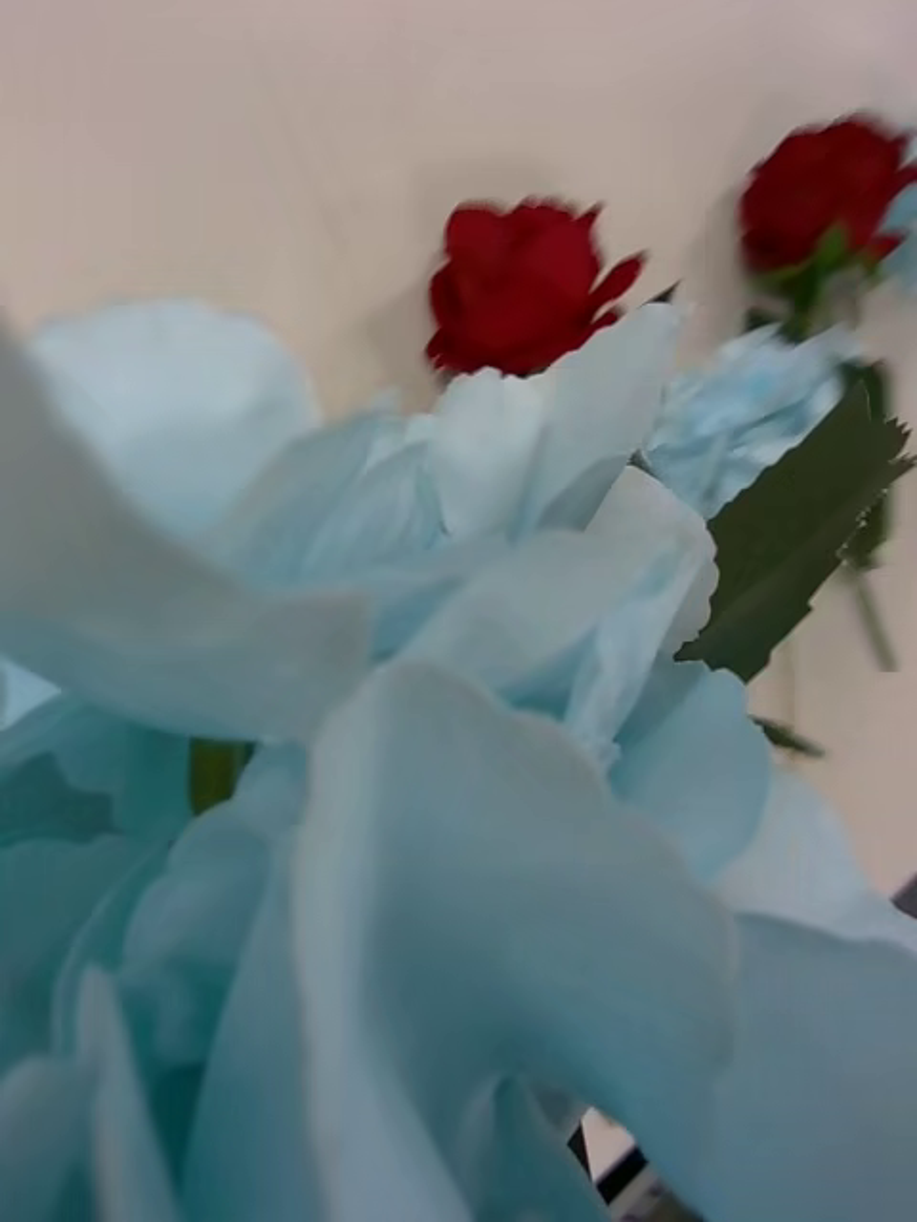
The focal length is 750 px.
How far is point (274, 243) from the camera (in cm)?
30.6
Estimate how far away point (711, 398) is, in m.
0.345
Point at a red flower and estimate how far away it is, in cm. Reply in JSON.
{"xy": [530, 287], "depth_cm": 28.9}
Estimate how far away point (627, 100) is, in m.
0.377
